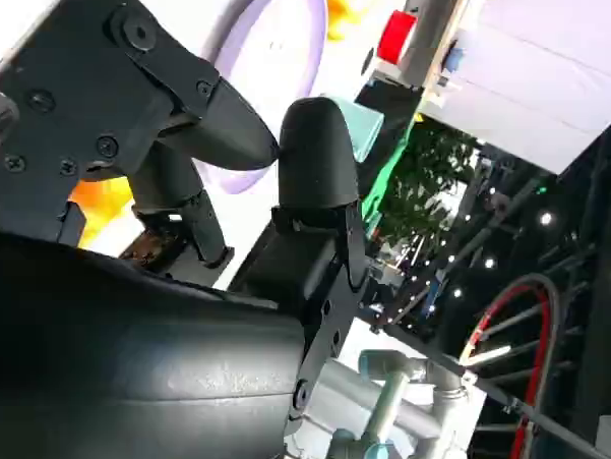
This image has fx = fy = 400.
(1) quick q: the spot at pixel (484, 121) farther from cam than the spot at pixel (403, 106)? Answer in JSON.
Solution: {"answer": true}
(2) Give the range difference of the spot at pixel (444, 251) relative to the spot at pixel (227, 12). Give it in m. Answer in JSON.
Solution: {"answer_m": 5.15}
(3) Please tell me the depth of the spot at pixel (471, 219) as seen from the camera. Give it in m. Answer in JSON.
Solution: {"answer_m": 5.21}
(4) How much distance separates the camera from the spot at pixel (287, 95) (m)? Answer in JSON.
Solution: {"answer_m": 0.42}
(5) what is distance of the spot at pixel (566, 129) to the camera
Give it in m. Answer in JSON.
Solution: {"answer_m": 2.28}
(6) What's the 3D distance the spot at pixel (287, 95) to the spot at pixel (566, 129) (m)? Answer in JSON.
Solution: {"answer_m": 2.46}
